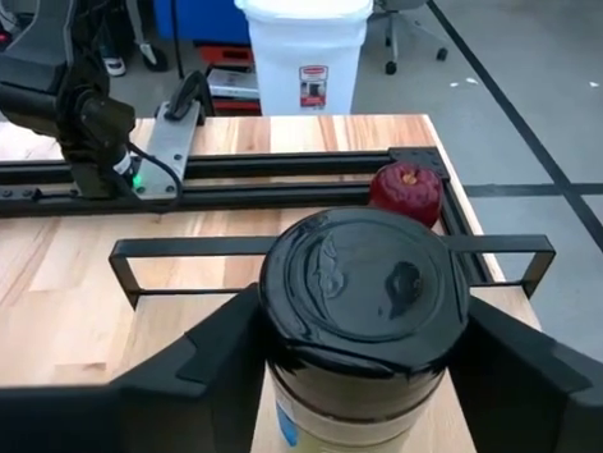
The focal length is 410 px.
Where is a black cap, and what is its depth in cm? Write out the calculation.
Location: (363, 287)
Edges: (261, 280), (466, 303)
Apparent size = sqrt((466 - 261)^2 + (303 - 280)^2) = 206 px
True size: about 4.1 cm
Depth = focal length * true size / apparent size = 410 * 4.1 / 206 = 8.2 cm
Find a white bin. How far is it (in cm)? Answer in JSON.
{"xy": [307, 32], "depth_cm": 131.8}
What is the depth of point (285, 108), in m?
1.57
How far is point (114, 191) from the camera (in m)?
0.43
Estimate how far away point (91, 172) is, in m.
0.41
